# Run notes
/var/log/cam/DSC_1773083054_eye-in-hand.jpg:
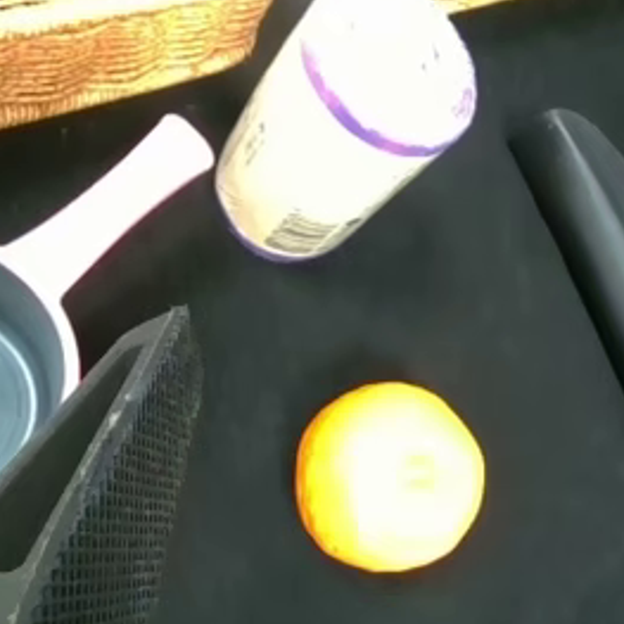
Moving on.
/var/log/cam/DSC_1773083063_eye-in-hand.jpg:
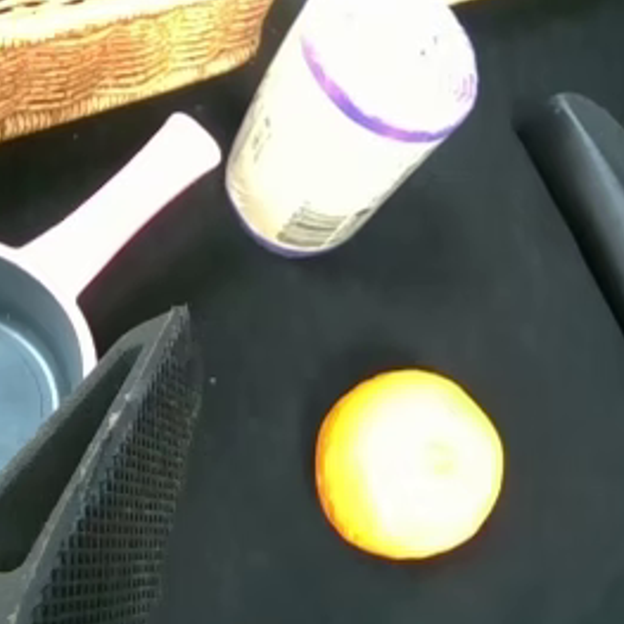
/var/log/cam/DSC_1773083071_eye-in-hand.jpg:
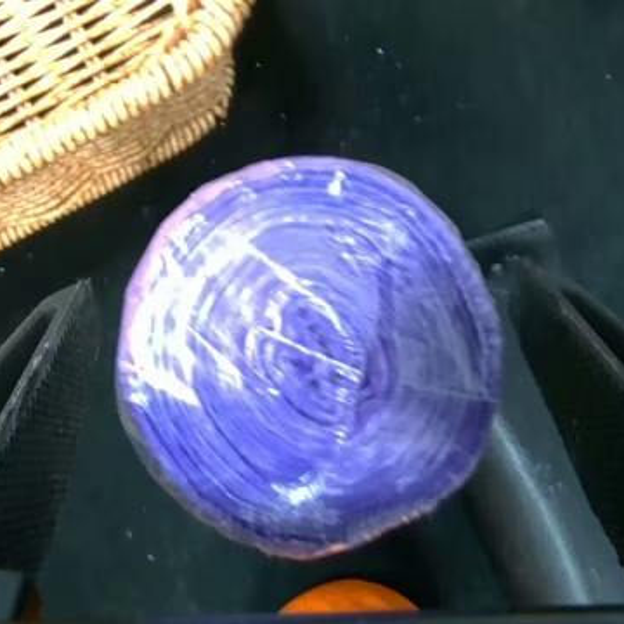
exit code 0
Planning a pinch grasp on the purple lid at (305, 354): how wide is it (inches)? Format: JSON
{"value_in": 2.5}
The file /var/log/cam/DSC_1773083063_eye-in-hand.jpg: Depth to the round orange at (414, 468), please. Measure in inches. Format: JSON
{"value_in": 11.2}
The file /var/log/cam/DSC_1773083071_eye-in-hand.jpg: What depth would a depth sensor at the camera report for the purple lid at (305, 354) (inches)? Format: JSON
{"value_in": 3.3}
